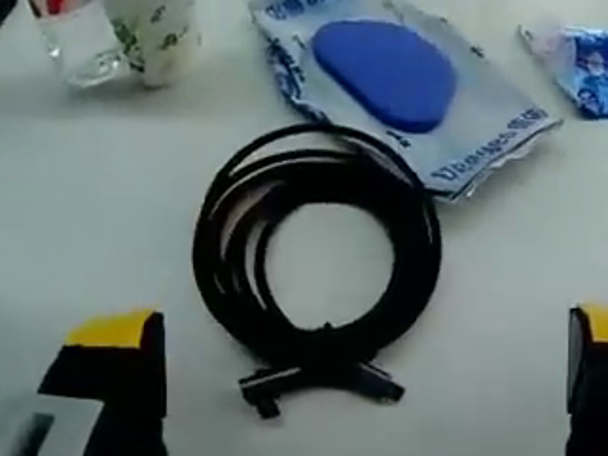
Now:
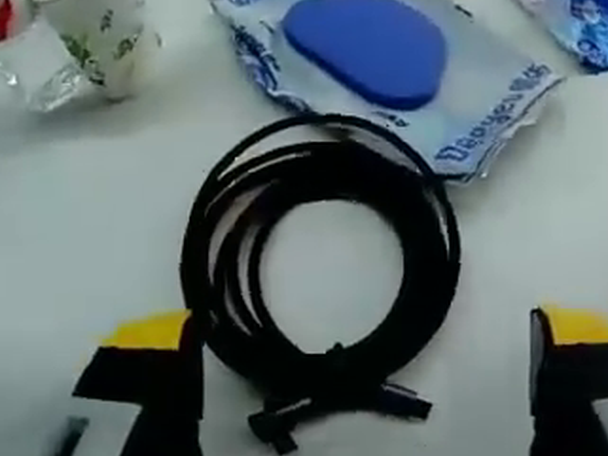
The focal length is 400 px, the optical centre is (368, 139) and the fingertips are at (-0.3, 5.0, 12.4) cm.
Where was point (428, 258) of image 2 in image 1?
[416, 262]
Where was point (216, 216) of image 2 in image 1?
[230, 204]
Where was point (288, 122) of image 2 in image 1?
[307, 128]
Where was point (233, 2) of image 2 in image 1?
[271, 16]
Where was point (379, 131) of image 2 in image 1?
[381, 146]
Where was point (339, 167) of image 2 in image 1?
[346, 175]
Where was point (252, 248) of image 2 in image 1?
[260, 239]
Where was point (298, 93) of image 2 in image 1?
[318, 104]
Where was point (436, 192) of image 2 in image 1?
[427, 206]
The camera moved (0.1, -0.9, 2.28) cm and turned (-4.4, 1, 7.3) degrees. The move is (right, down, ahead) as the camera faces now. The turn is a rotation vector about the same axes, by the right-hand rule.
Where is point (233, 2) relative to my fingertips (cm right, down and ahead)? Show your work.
In image 1: (271, 16)
Lens distortion: too large to triangulate
Depth ≈ 24.1 cm
Right of the camera ≈ -8.8 cm
Down from the camera ≈ -8.9 cm
From the fingertips = (right, down, depth) - fingertips = (-8.8, -8.9, 24.1) - (-0.3, 5.0, 12.4) = (-8.5, -13.9, 11.7) cm
Is that point where the fingertips would close? no
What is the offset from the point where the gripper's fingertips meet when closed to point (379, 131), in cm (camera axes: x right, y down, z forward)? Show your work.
In image 1: (381, 146)
Lens distortion: small
Corrected for the turn = (381, 146) rotated by (4.4, -1, -7.3) degrees = (373, 114)
Disparity in y = 114 - 131 = -17 px
Pixels from centre = 114 - 139 = -25 px
Depth = (focal length × move down - pixels from centre × move ahead) / disparity = (400 × (-0.9) - (-25) × 2.28) / (-17) = (-360 - (-57)) / (-17) = -303 / (-17) = 17.8 cm
Right of the camera = (x - centre x) × depth / focal length = (379 - 368) × 17.8 / 400 = 0.5 cm
Down from the camera = (y - centre y) × depth / focal length = (131 - 139) × 17.8 / 400 = -0.4 cm
From the fingertips = (right, down, depth) - fingertips = (0.5, -0.4, 17.8) - (-0.3, 5.0, 12.4) = (0.8, -5.4, 5.4) cm
Is that point where the fingertips would close? no
